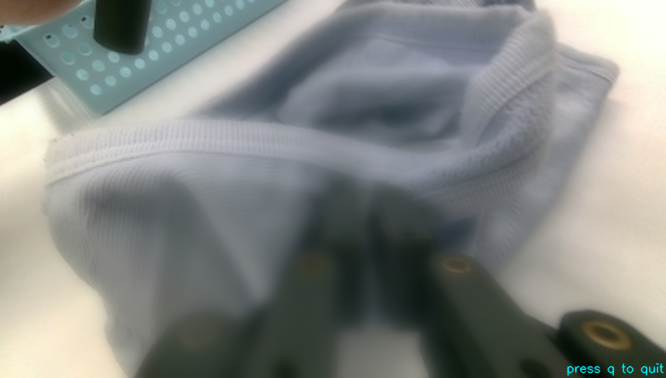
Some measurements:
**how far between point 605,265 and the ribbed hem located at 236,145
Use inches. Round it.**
Just about 6 inches.

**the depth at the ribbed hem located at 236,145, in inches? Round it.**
About 4 inches.

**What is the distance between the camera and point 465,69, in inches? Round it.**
Approximately 7 inches.

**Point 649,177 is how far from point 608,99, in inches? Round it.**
Approximately 2 inches.

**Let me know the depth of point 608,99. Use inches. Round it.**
Around 7 inches.

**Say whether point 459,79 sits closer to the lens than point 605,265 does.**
No.

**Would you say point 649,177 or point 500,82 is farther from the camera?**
Point 649,177 is more distant.

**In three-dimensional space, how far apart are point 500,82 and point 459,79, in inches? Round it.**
Roughly 3 inches in a straight line.

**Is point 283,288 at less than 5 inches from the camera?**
Yes.

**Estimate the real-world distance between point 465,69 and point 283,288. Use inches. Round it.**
It comes to 6 inches.

